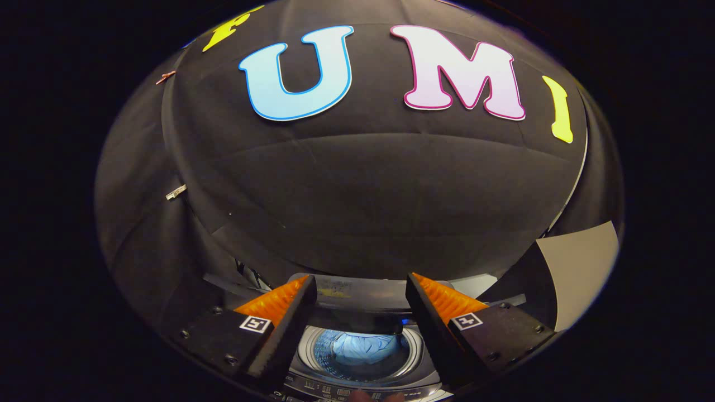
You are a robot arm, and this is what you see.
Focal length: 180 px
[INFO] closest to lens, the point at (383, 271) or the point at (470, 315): The point at (470, 315)
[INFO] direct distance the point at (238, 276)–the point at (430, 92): 132 cm
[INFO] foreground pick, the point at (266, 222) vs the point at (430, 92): The point at (430, 92)
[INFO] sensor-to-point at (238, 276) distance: 87 cm
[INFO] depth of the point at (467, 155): 40 cm
